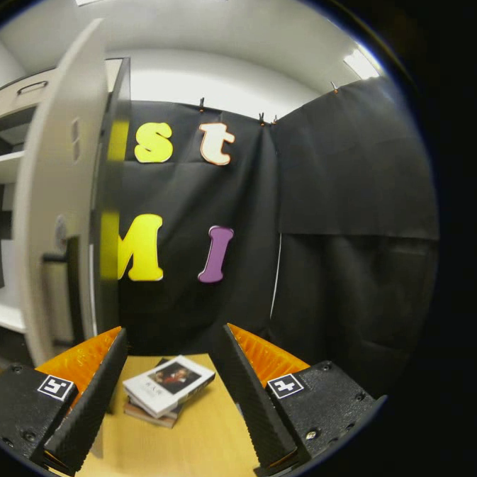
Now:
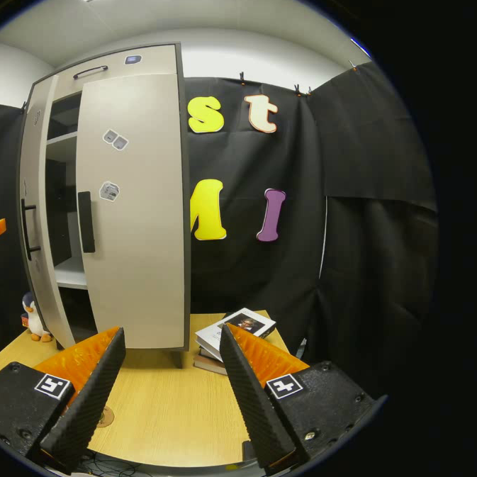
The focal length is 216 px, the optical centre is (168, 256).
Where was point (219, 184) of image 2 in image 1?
[158, 220]
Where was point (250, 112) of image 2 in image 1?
[203, 141]
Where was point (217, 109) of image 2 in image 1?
[168, 137]
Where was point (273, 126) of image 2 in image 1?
[226, 158]
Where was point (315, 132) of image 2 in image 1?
[276, 160]
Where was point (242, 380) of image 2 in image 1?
on the gripper
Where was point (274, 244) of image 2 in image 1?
[218, 285]
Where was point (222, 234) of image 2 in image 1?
[158, 275]
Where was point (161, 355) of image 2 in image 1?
hidden
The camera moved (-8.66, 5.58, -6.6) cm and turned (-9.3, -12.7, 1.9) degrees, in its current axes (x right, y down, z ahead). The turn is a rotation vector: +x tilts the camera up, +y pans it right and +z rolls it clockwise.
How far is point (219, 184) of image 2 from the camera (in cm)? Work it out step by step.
Match in image 1: (158, 220)
Lens distortion: too large to triangulate
Estimated depth: about 88.8 cm
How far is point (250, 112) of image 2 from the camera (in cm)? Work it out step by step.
Match in image 1: (203, 141)
Lens distortion: too large to triangulate
Estimated depth: about 75.9 cm
